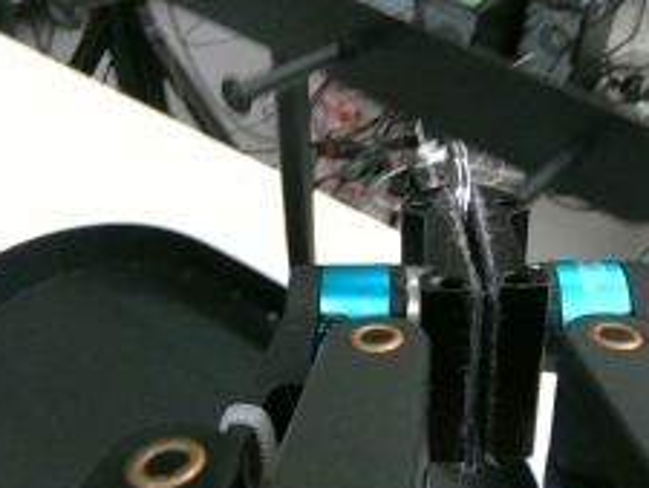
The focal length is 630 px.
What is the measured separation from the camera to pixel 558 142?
151mm

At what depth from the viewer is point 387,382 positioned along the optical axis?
2.67 inches

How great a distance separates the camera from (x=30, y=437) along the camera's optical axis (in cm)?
28.6

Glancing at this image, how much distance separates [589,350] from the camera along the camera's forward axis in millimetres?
69

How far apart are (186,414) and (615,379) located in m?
0.254

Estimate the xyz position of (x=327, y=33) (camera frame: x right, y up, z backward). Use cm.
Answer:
(0.1, 5.8, -17.7)

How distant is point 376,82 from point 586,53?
1542 millimetres

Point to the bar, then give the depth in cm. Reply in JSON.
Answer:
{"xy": [448, 90], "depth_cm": 16.2}

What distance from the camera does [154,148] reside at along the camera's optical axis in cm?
44.9

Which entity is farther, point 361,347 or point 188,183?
point 188,183

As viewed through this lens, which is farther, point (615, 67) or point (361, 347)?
point (615, 67)

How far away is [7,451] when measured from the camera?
28.1cm

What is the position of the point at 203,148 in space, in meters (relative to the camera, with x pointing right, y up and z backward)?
(-0.081, 0.065, -0.450)

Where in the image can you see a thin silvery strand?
(462, 177)

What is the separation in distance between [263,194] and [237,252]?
5.5 cm

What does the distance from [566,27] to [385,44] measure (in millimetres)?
1471

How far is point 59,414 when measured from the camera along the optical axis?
0.963 feet

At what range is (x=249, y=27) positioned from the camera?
195 millimetres

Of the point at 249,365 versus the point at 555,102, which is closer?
the point at 555,102
